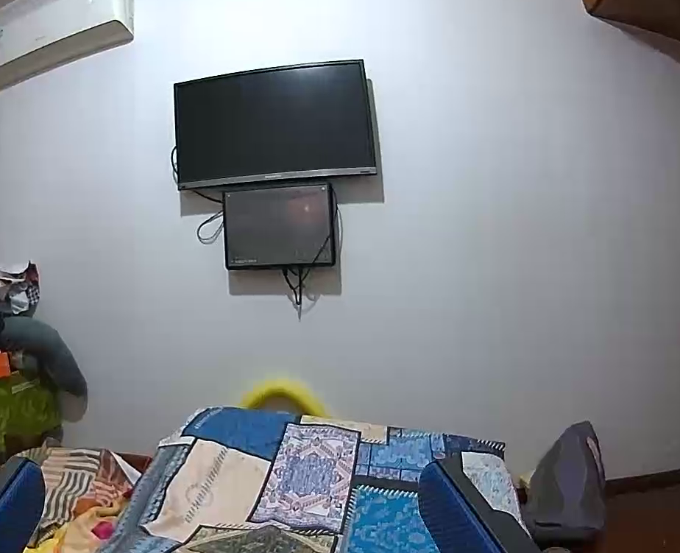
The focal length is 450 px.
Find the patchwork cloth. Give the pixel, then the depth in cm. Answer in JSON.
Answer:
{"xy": [316, 514], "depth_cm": 73.0}

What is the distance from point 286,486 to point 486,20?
1773 mm

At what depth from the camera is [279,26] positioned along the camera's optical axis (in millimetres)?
1610

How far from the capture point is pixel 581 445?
1.433m

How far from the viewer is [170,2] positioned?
1.628 meters

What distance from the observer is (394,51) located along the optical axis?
159.0cm

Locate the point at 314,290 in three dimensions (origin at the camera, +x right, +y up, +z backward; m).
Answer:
(-0.091, -0.050, -1.637)

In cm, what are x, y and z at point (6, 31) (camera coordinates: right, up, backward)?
(-147.9, 128.8, -153.5)

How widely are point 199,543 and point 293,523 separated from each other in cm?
17.0

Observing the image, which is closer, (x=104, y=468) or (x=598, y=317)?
(x=104, y=468)

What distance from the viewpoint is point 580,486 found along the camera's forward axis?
4.312 ft

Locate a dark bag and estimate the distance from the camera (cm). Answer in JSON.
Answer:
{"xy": [566, 484], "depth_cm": 134.1}

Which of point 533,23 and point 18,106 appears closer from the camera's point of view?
point 533,23

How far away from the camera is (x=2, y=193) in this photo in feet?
5.560

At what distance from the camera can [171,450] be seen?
2.700 feet

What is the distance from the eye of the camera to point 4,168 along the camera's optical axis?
169.4 cm

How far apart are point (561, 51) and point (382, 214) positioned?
1.075m

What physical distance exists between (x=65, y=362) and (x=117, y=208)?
67.0 cm

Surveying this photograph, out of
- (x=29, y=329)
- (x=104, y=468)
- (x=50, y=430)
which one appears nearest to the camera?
(x=104, y=468)
